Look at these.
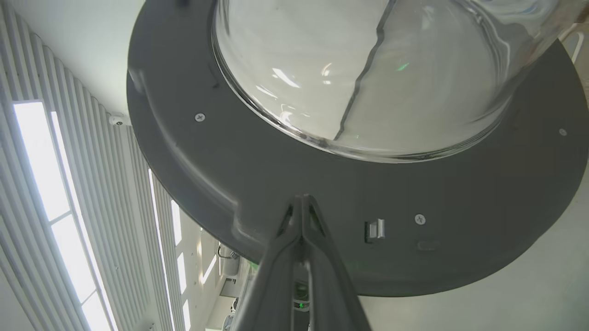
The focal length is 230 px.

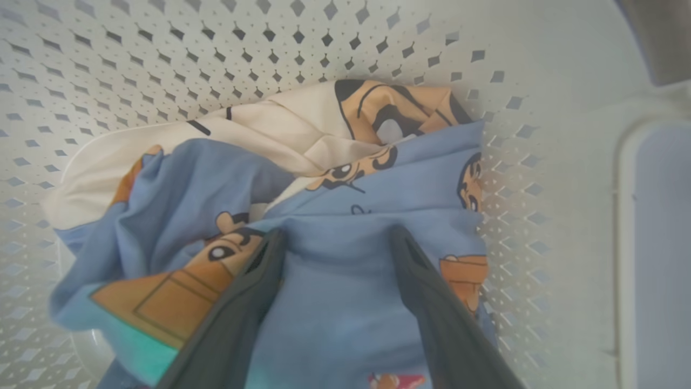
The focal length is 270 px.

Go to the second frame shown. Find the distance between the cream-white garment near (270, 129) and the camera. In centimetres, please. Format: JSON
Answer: {"value_cm": 13.1}
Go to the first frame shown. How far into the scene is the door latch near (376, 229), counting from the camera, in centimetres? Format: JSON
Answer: {"value_cm": 10.4}
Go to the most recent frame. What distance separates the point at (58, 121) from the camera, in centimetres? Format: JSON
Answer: {"value_cm": 12.4}
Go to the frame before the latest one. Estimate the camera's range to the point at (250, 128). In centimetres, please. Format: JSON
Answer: {"value_cm": 13.3}
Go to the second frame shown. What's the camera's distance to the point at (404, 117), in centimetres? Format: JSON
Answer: {"value_cm": 11.3}
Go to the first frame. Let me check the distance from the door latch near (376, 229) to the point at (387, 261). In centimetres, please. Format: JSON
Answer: {"value_cm": 1.4}
